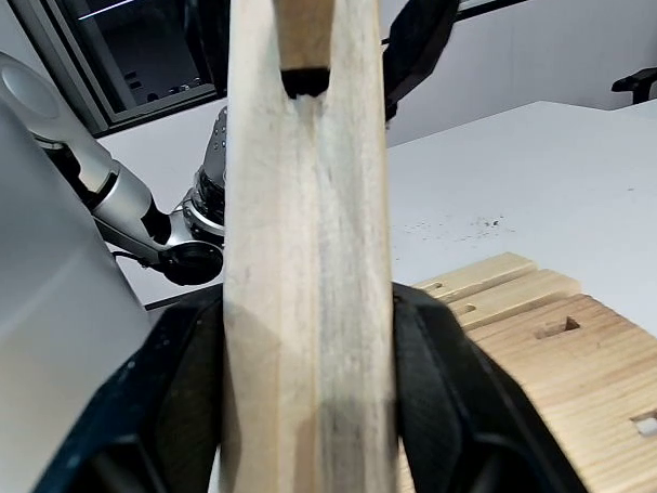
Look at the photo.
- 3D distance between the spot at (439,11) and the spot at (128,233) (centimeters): 36.0
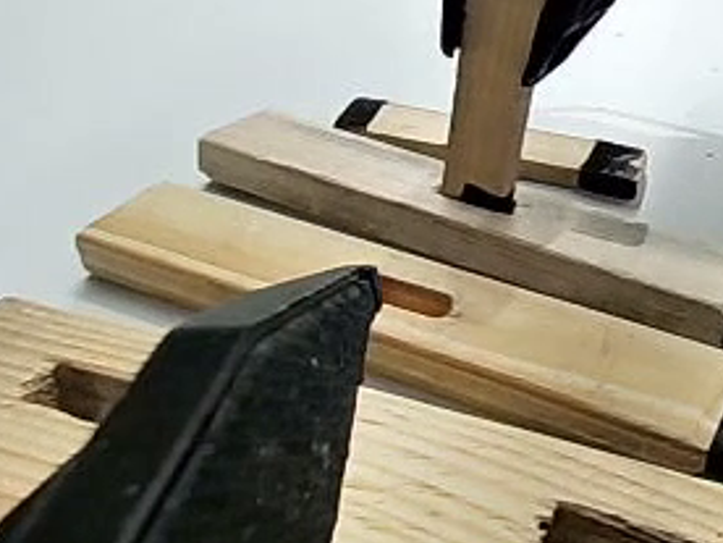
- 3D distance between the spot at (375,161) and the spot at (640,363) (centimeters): 13.1
